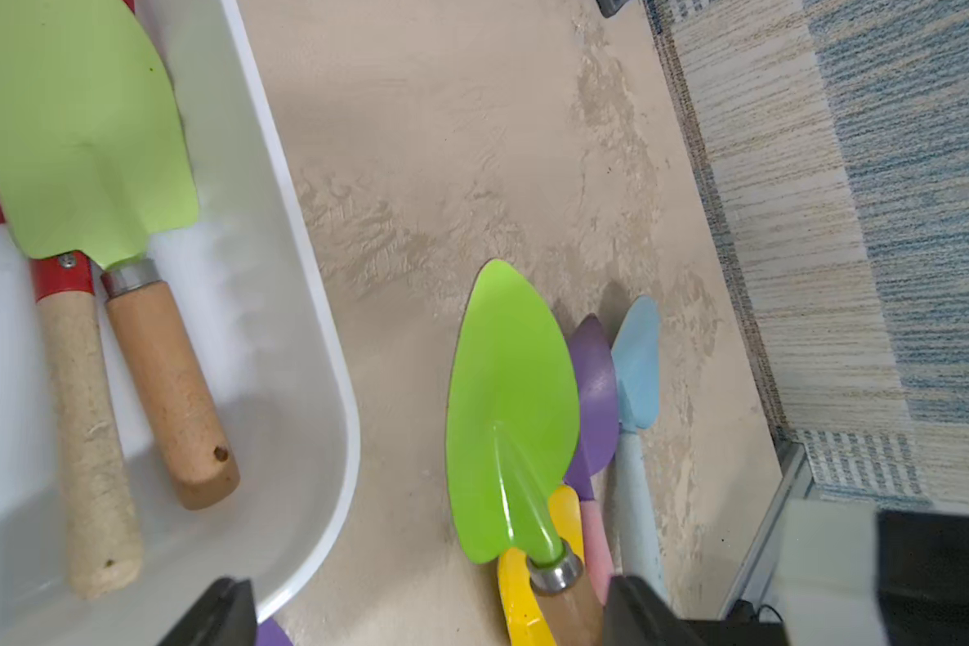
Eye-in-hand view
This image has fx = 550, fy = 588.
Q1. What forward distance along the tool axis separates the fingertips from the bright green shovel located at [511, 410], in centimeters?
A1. around 9.9 centimeters

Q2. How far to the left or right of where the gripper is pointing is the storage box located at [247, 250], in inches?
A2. left: 2.9 inches

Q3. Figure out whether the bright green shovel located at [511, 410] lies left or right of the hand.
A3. right

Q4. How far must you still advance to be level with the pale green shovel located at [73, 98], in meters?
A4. around 0.131 meters

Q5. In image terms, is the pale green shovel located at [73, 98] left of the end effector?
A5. yes

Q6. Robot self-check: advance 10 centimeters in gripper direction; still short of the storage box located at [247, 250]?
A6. yes

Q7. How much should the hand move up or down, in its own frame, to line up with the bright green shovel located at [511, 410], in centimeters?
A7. down: 3.9 centimeters

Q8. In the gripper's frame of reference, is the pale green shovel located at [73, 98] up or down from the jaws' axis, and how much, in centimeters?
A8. up: 5.9 centimeters

